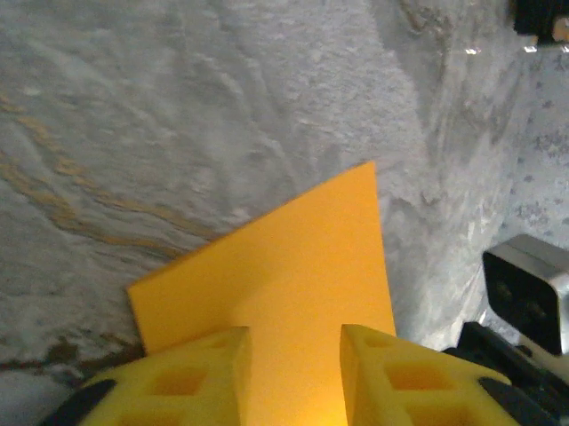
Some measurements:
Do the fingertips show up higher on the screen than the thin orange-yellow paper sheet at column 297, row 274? no
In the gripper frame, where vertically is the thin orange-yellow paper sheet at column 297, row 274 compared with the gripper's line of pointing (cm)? up by 0.6cm
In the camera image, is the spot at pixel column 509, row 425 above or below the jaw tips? below
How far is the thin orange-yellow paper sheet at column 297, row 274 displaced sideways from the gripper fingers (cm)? right by 0.1cm
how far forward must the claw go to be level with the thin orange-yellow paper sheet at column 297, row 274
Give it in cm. 2.4cm
